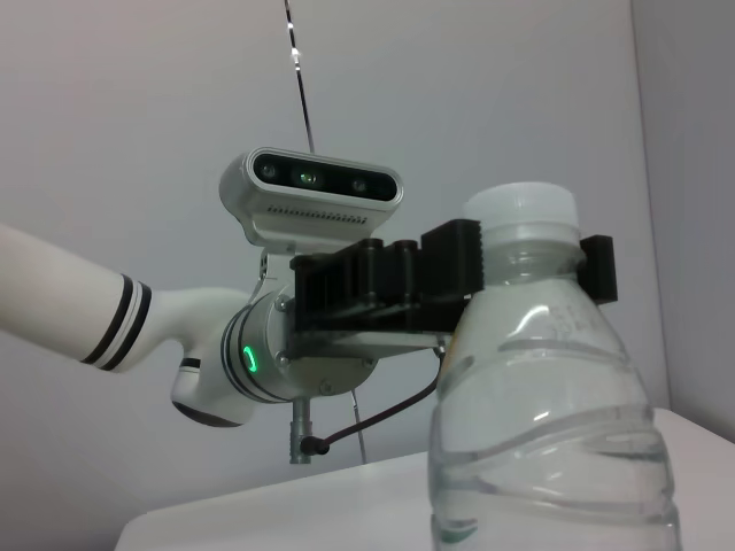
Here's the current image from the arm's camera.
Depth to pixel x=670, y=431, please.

72.0 centimeters.

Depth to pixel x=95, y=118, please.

70.0 centimeters.

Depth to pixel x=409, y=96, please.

74.4 centimeters.

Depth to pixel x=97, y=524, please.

72.6 centimeters.

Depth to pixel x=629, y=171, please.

78.6 centimeters.

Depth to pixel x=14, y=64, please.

68.1 centimeters.

